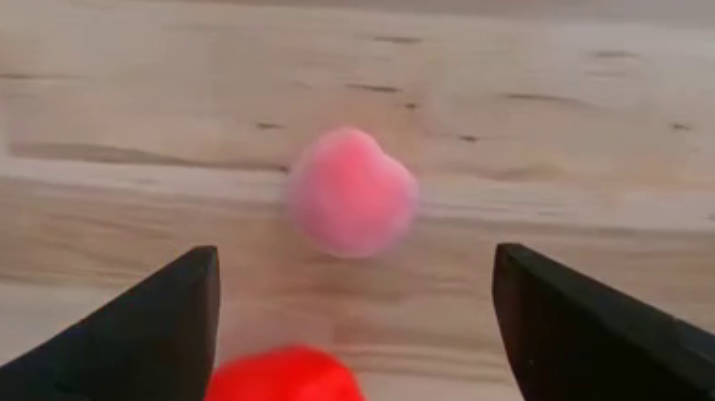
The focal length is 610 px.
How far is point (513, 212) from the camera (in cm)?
17.9
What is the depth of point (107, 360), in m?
0.07
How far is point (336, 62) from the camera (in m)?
0.16
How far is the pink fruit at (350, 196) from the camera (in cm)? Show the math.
Real size ≈ 2.9 cm
Edge pixels: (312, 238), (389, 155)
Apparent size = √((389 − 312)² + (238 − 155)²) = 113 px
Distance = focal length × real size ÷ apparent size = 610 × 2.9 ÷ 113 = 15.7 cm
